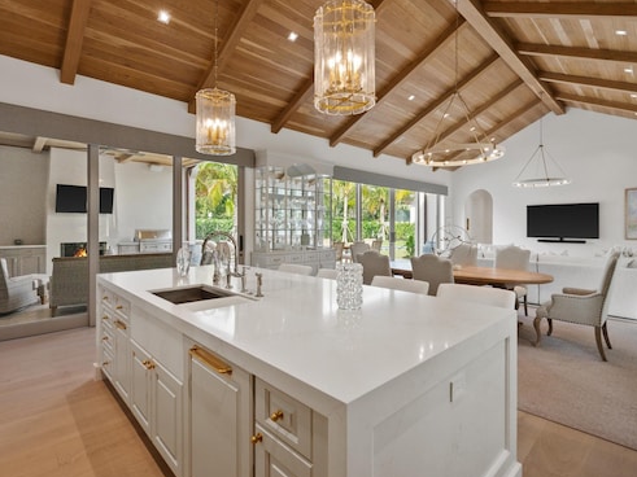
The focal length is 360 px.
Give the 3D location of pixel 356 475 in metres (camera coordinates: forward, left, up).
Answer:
(0.89, -0.09, -0.57)

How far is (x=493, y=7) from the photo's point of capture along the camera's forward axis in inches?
165

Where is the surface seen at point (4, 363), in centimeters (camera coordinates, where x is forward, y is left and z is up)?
(320, 281, -112)

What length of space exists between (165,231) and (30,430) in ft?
10.3

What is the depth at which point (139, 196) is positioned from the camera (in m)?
4.79

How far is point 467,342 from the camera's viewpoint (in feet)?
4.36

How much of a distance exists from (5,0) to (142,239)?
2.76 meters

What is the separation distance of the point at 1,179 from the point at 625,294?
7553 mm

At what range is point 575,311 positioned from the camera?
11.7 feet

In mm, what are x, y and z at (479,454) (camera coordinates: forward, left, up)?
(1501, -653, -878)

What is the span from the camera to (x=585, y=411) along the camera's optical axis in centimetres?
254

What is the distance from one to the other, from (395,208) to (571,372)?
6.40 m

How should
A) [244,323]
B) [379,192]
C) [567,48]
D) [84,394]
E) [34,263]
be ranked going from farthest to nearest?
[379,192] > [567,48] > [34,263] > [84,394] > [244,323]

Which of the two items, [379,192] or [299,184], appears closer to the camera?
[299,184]

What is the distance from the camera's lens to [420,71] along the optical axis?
576 centimetres

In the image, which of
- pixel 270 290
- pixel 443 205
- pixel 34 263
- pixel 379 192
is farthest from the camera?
pixel 443 205

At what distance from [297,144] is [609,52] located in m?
4.63

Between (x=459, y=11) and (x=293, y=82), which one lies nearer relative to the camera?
(x=459, y=11)

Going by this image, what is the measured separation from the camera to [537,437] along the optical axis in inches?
88.2

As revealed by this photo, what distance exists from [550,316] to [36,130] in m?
5.71

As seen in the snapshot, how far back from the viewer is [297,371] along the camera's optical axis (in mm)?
997

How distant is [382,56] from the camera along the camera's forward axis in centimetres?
505
